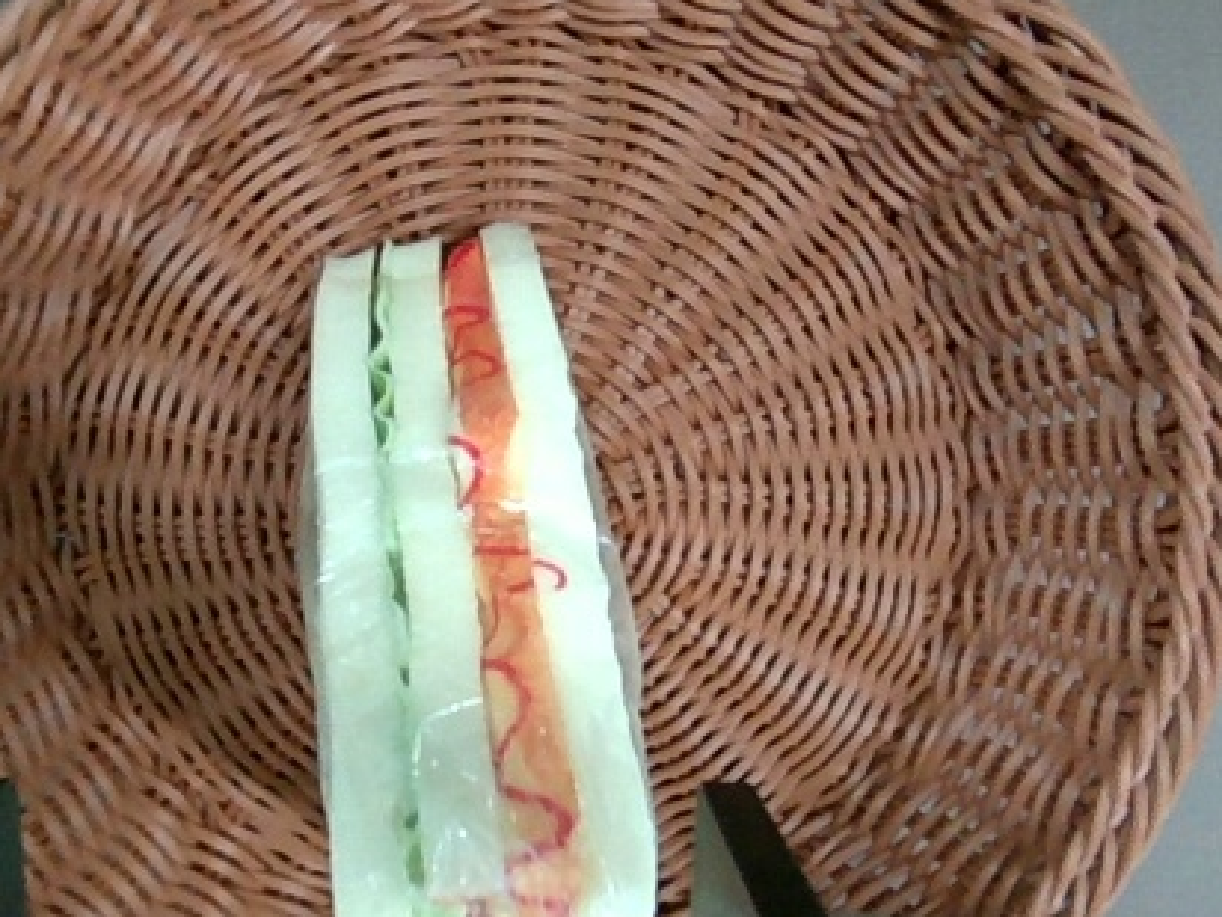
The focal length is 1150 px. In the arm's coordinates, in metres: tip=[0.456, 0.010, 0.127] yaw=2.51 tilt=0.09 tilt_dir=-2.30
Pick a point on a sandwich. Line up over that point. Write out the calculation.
Sandwich: at (476, 630)
Where the gripper would land: (375, 755)
Offset right in the picture ~ 0.017 m
Offset up in the picture ~ 0.016 m
Picture right, in the arm's axes = (cos(yaw), sin(yaw)) = (cos(2.51), sin(2.51)) = (-0.807, 0.590)
Picture up, in the arm's axes = (-sin(yaw), cos(yaw)) = (-0.590, -0.807)
Move = offset right * picture right + offset up * picture up = 0.017 * (-0.807, 0.590) + 0.016 * (-0.590, -0.807) = (-0.023, -0.003) m
Target = tip + move = (0.456, 0.010) + (-0.023, -0.003) = (0.433, 0.007) m
Length of the move = sqrt((-0.023)**2 + (-0.003)**2) = 0.023 m
Lined up to begin with (within 0.02 m)? 0.023 >= 0.02, so no
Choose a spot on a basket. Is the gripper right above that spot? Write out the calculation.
Basket: at (920, 304)
Where the gripper would land: (375, 755)
Offset right in the picture ~ 0.126 m
Offset up in the picture ~ 0.072 m
Picture right, in the arm's axes = (cos(yaw), sin(yaw)) = (cos(2.51), sin(2.51)) = (-0.807, 0.590)
Picture up, in the arm's axes = (-sin(yaw), cos(yaw)) = (-0.590, -0.807)
Move = offset right * picture right + offset up * picture up = 0.126 * (-0.807, 0.590) + 0.072 * (-0.590, -0.807) = (-0.144, 0.016) m
Target = tip + move = (0.456, 0.010) + (-0.144, 0.016) = (0.312, 0.026) m
Length of the move = sqrt((-0.144)**2 + 0.016**2) = 0.145 m
Lined up (within 0.02 m)? 0.145 >= 0.02, so no
